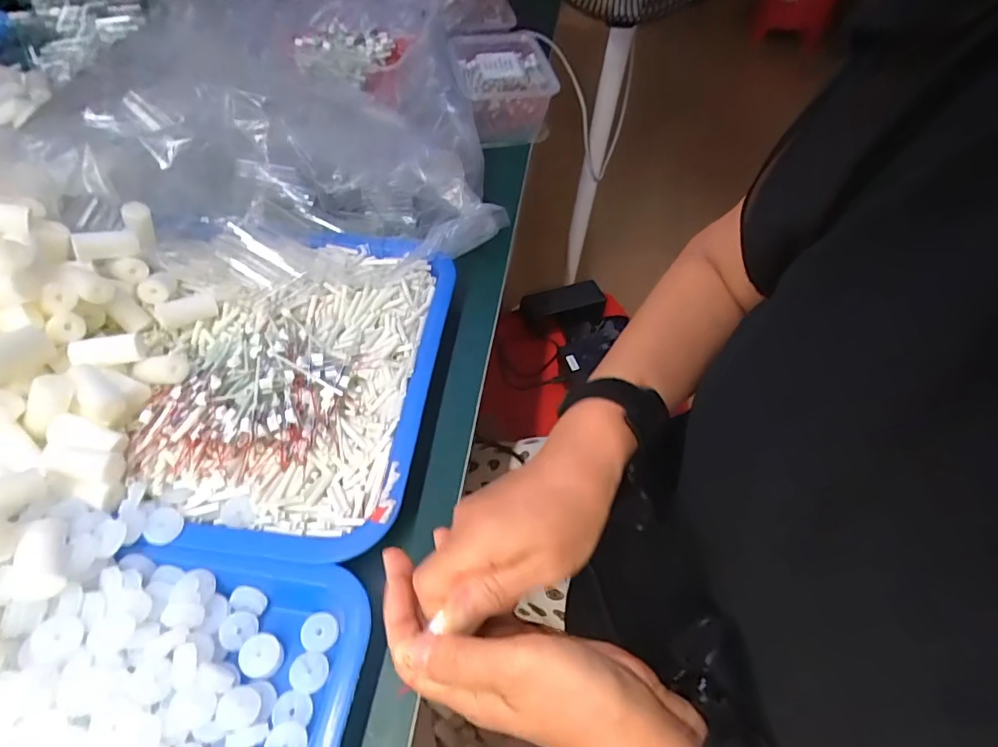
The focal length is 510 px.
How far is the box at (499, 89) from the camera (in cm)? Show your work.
Opposite edges: (506, 32), (505, 147)
True size ~ 14.7 cm
Size in the image = sqrt((506 - 505)**2 + (147 - 32)**2) = 115 px
Distance from the camera = focal length * true size / size in the image = 510 * 14.7 / 115 = 65.2 cm
